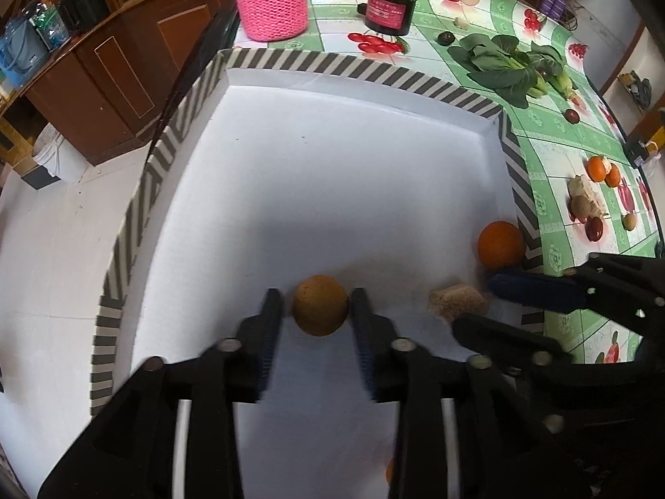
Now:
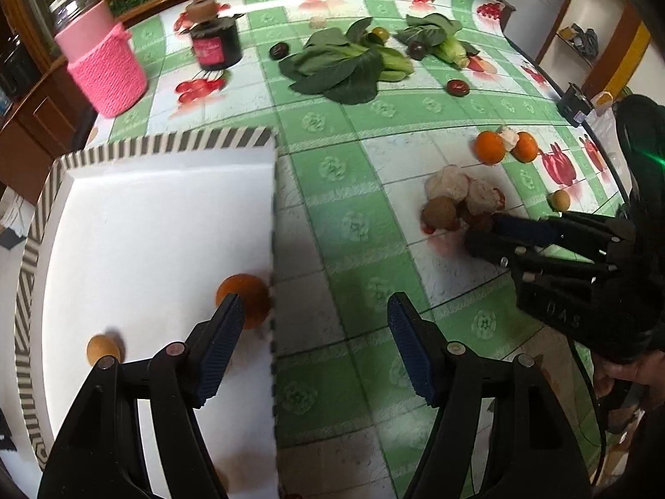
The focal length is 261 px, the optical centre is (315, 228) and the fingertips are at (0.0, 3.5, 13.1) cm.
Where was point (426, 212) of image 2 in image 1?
[573, 205]
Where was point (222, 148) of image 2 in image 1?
[455, 105]
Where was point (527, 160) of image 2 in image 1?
[612, 185]
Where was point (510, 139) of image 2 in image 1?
[606, 166]
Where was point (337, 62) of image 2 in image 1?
[502, 68]
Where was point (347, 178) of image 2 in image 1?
[529, 164]
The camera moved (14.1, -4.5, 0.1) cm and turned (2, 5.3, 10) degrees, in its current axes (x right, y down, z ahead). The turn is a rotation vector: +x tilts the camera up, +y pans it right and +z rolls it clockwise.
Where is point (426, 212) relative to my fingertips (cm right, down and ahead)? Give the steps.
Match in image 1: (573, 205)
Lens distortion: too large to triangulate
Depth ≈ 16.9 cm
Right of the camera ≈ 7.7 cm
Down from the camera ≈ -1.1 cm
Offset = (right, down, depth) - fingertips = (7.7, -1.1, 16.9) - (0.0, 3.5, 13.1) = (7.7, -4.6, 3.8) cm
Between the fingers? no
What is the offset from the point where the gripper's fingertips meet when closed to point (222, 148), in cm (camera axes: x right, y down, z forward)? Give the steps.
Match in image 1: (455, 105)
Lens distortion: too large to triangulate
Depth ≈ 17.2 cm
Right of the camera ≈ -6.7 cm
Down from the camera ≈ -5.8 cm
Offset = (right, down, depth) - fingertips = (-6.7, -5.8, 17.2) - (0.0, 3.5, 13.1) = (-6.7, -9.3, 4.1) cm
Between the fingers? no
